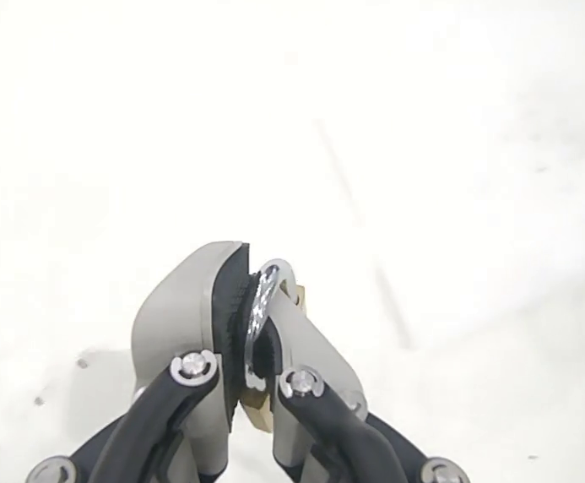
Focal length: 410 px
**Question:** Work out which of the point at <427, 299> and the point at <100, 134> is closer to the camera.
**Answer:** the point at <100, 134>

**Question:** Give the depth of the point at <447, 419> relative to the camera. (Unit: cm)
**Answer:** 22.5 cm

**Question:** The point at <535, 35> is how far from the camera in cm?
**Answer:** 32.2 cm

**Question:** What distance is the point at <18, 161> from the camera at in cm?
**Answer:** 18.4 cm

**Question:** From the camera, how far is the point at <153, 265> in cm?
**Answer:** 19.2 cm

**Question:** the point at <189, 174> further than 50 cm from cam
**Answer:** no

